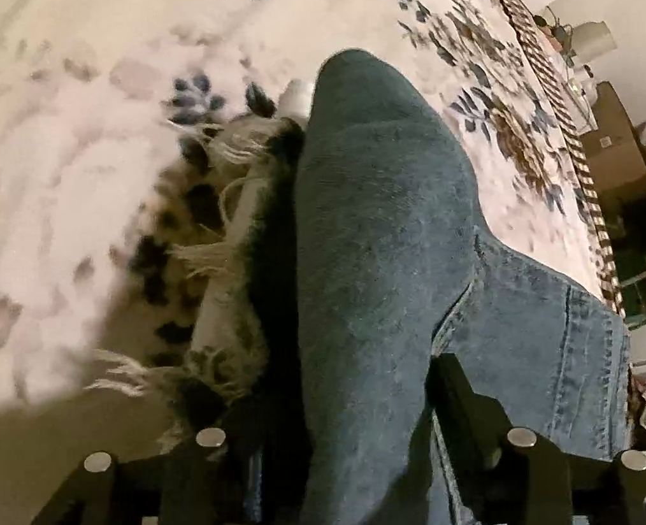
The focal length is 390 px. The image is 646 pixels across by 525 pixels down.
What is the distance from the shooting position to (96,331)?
0.14 m

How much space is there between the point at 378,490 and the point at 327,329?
0.04 metres

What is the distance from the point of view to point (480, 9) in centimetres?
61.6

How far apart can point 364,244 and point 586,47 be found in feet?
6.23

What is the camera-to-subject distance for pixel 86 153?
0.501 ft

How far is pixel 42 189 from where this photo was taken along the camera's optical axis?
0.447 ft

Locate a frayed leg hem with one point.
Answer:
(243, 184)

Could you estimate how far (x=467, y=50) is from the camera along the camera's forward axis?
472 mm

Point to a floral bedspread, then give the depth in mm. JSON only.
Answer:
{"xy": [58, 96], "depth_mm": 146}

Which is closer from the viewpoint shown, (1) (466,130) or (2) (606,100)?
(1) (466,130)

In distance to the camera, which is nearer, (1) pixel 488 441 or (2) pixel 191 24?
(1) pixel 488 441

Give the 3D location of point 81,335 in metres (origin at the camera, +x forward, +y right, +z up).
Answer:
(0.135, -0.100, -0.030)

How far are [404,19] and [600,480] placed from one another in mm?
477

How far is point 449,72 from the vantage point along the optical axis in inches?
16.03

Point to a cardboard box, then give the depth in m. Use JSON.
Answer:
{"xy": [611, 146], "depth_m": 1.348}

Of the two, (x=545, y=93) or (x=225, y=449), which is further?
(x=545, y=93)

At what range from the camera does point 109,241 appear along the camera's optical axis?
0.499 feet

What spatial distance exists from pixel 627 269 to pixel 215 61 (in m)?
2.02

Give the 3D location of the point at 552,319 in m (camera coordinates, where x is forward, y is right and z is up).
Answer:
(0.181, 0.123, -0.031)

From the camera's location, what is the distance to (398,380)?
92 mm
